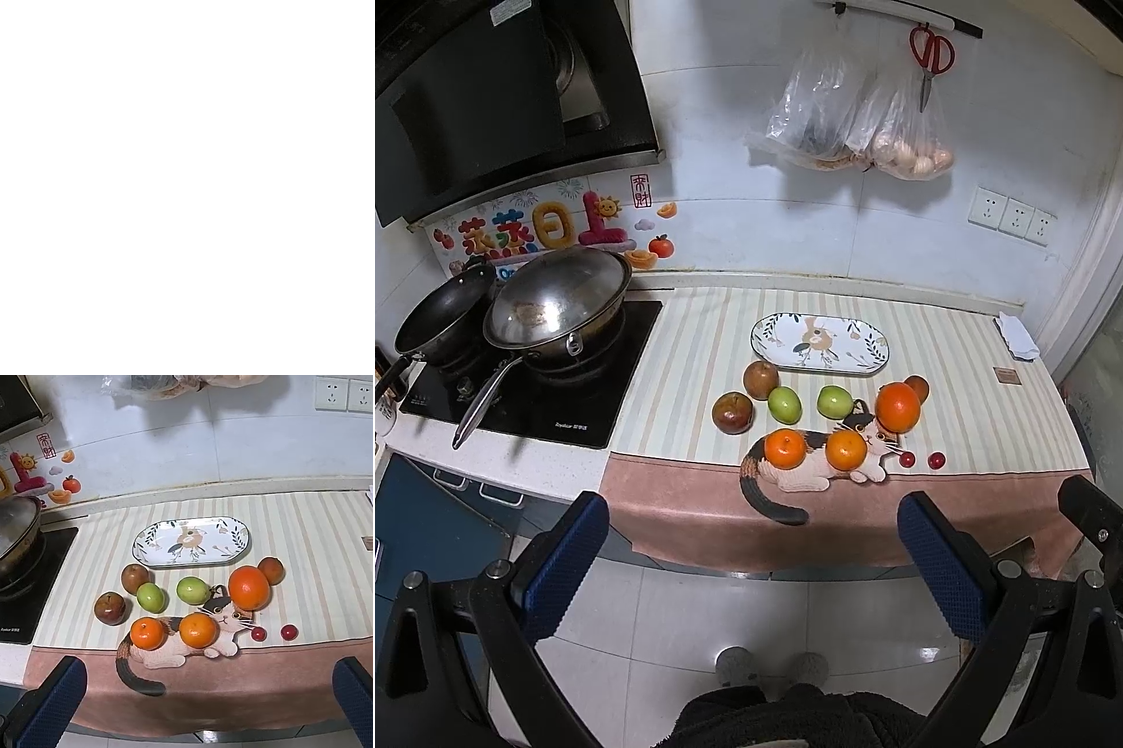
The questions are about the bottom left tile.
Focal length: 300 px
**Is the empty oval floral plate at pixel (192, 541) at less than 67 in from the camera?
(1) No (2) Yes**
(2)

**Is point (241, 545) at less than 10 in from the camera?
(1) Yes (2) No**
(2)

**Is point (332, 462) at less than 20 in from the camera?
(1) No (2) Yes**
(1)

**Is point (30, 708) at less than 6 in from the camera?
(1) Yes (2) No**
(1)

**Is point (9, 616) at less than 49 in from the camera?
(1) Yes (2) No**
(1)

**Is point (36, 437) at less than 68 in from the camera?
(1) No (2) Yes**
(2)

